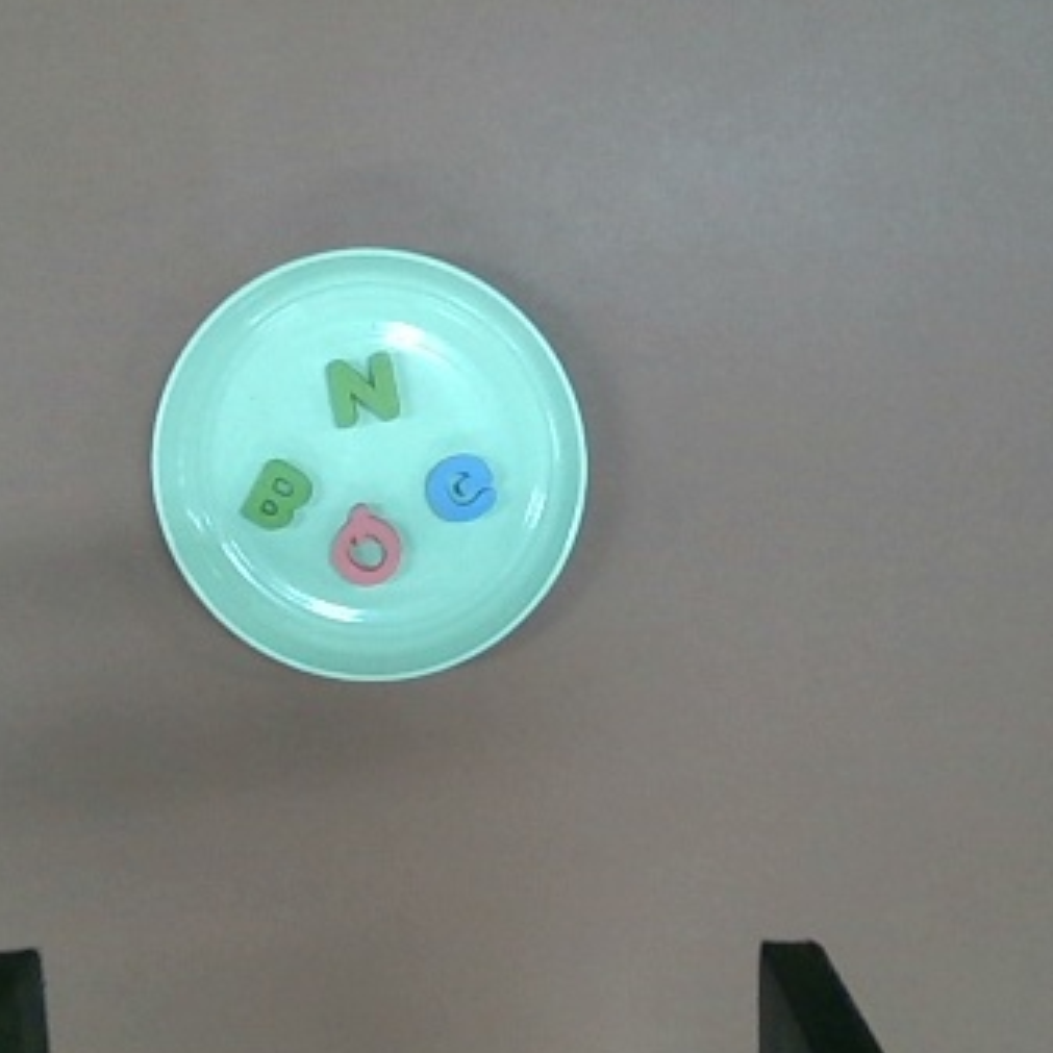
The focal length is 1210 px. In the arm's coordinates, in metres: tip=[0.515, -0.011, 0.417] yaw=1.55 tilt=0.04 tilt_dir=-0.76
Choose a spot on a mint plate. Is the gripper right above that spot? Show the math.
Mint plate: pixel (229, 570)
Spot straight below the gripper: (476, 523)
Gap right in the picture ~ -0.116 m
Gap up in the picture ~ -0.020 m
Picture right, in the arm's axes = (cos(yaw), sin(yaw)) = (cos(1.55), sin(1.55)) = (0.021, 1.000)
Picture up, in the arm's axes = (-sin(yaw), cos(yaw)) = (-1.000, 0.021)
Move = gap right * picture right + gap up * picture up = -0.116 * (0.021, 1.000) + (-0.020) * (-1.000, 0.021) = (0.018, -0.116) m
New position = tip + move = (0.515, -0.011) + (0.018, -0.116) = (0.533, -0.127) m
Distance to move = sqrt(0.018**2 + (-0.116)**2) = 0.117 m
Lined up (within 0.02 m)? 0.117 >= 0.02, so no
